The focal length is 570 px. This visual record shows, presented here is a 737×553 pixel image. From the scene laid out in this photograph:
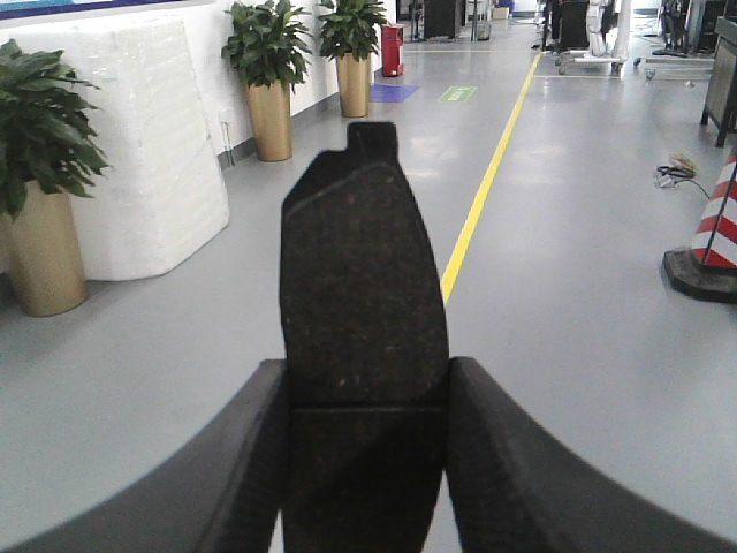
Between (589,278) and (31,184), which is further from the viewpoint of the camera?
(589,278)

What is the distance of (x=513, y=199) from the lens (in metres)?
3.065

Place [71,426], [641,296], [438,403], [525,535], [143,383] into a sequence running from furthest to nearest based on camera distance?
[641,296] → [143,383] → [71,426] → [438,403] → [525,535]

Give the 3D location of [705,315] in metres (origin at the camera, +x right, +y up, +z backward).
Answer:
(1.195, -0.200, -2.017)

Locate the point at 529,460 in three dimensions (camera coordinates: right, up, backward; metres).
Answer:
(0.024, -0.029, -0.082)

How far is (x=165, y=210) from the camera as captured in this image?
2.420 metres

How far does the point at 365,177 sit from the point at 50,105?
7.075 ft

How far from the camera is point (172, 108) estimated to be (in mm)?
2447

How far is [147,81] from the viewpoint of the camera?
89.66 inches

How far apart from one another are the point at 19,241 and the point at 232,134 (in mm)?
1921

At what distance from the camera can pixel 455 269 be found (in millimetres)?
2381

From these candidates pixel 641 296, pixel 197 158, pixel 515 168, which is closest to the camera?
pixel 641 296

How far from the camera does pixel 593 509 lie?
0.232ft

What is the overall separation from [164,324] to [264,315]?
36.4 centimetres

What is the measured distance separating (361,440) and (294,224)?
0.047 m

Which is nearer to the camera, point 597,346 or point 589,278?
point 597,346

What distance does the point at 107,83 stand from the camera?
6.989 feet

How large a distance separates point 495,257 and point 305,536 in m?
2.402

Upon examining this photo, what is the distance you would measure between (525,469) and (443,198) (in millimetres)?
3079

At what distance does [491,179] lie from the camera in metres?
3.374

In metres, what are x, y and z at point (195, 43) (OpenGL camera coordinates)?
(-0.995, 1.256, -3.333)

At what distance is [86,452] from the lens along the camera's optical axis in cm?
154.2
